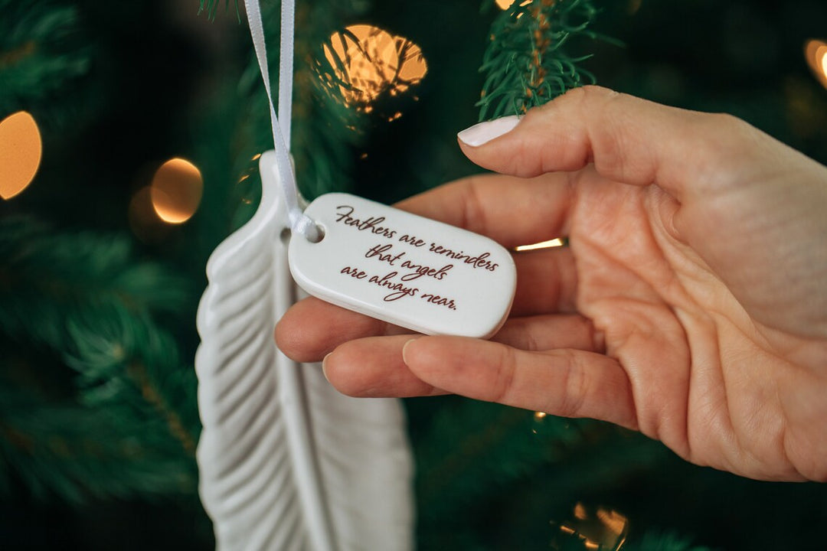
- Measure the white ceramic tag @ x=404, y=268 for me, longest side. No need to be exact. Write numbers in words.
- Five centimetres.
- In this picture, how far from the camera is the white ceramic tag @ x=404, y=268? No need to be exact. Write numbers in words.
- Eighteen centimetres.
